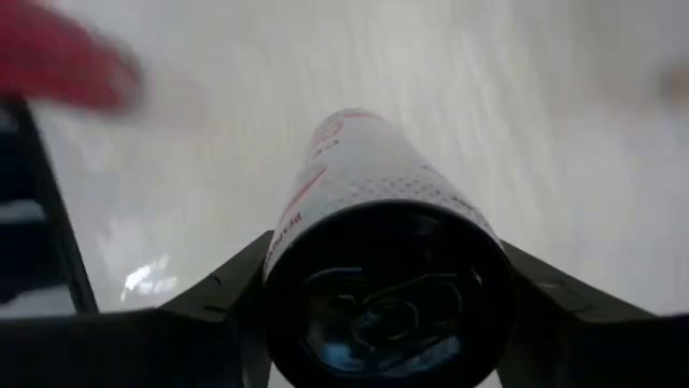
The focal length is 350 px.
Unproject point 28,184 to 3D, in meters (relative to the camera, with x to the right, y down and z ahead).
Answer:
(-0.286, -0.008, 0.314)

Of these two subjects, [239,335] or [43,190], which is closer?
[239,335]

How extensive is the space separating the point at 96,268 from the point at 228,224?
0.13 metres

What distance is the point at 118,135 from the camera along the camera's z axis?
0.30 metres

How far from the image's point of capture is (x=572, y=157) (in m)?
0.25

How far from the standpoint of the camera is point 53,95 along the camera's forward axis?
215mm

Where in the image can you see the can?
[377,172]

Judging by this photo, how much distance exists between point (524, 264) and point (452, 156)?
0.19 meters

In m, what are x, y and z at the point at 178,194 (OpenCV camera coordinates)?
(-0.139, 0.001, 0.292)

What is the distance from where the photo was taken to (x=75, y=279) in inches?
12.10

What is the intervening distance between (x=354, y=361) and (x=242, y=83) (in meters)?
0.26

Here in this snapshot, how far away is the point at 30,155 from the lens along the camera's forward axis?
1.027 feet

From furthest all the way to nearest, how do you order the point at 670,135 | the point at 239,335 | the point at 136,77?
the point at 136,77
the point at 670,135
the point at 239,335

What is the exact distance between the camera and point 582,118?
0.25 metres

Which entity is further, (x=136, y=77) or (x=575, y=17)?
(x=136, y=77)

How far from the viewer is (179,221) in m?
0.29

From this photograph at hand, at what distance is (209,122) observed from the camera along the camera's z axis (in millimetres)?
287

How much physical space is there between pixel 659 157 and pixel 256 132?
0.29 meters
